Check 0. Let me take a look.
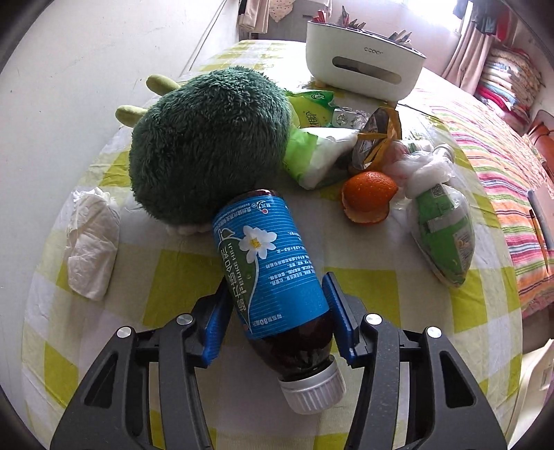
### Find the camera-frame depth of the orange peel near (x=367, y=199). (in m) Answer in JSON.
{"result_m": 0.137}

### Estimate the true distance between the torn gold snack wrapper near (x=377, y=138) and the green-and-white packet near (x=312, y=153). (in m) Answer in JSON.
{"result_m": 0.056}

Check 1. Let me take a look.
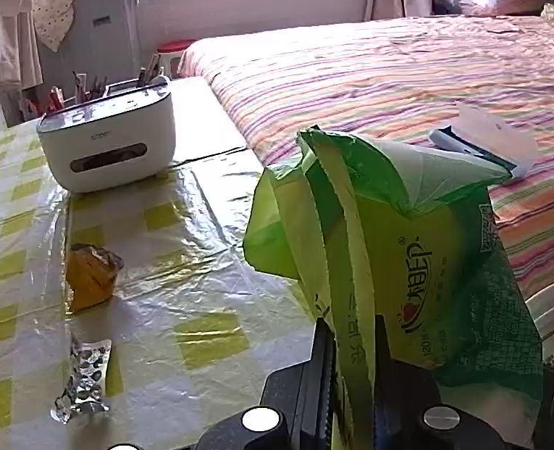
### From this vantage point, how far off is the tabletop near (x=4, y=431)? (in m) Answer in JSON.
{"result_m": 0.295}

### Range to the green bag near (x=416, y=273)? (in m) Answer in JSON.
{"result_m": 0.127}

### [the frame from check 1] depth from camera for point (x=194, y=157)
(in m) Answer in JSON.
{"result_m": 0.686}

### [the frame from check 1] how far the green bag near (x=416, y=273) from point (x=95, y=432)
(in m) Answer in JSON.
{"result_m": 0.289}

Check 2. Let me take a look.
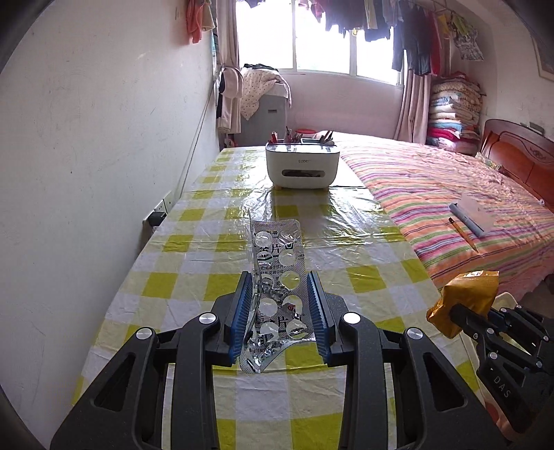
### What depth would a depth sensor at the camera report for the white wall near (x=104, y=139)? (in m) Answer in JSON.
{"result_m": 0.420}

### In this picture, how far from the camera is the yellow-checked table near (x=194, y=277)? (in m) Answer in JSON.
{"result_m": 0.325}

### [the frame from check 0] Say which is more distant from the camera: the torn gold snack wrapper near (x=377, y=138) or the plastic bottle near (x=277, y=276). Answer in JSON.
{"result": "torn gold snack wrapper"}

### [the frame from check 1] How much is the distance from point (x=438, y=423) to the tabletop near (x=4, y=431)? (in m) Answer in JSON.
{"result_m": 0.372}

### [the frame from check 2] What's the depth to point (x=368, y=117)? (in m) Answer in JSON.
{"result_m": 2.396}

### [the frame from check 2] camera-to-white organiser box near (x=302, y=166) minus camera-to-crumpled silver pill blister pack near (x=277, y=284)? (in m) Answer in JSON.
{"result_m": 0.416}

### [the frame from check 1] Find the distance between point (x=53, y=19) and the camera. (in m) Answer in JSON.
{"result_m": 1.728}

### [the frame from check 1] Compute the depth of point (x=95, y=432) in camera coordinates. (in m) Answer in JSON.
{"result_m": 0.298}

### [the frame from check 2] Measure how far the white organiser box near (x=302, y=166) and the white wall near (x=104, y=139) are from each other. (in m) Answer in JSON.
{"result_m": 0.581}

